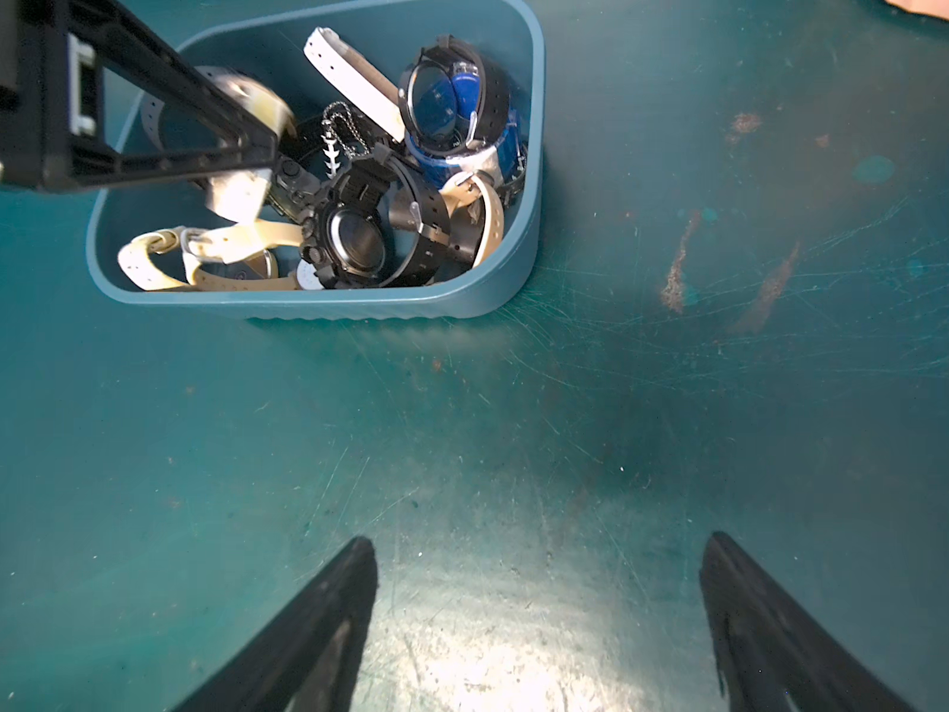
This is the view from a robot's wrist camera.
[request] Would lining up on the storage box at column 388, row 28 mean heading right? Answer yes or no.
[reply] no
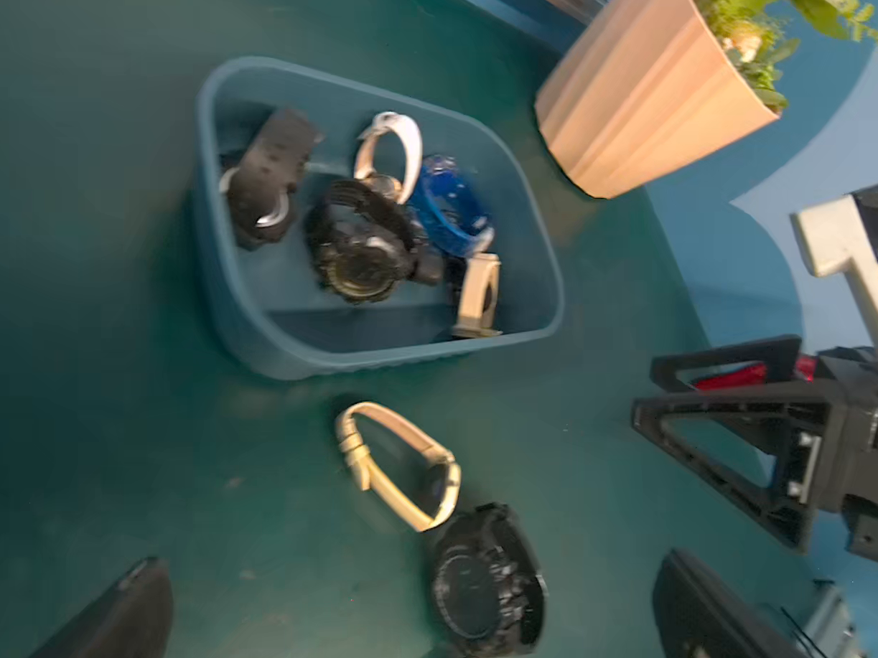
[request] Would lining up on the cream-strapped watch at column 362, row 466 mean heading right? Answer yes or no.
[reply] no
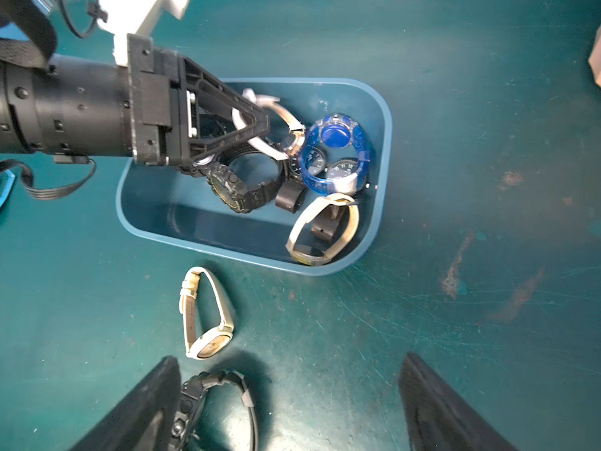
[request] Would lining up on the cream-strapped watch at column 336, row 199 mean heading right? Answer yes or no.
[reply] yes
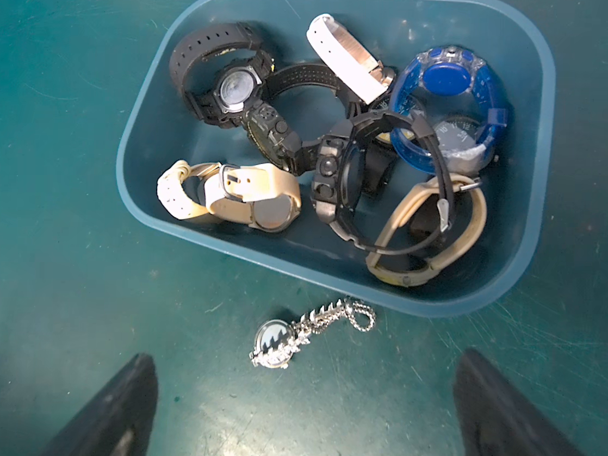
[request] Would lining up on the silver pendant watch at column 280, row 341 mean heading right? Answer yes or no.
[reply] no
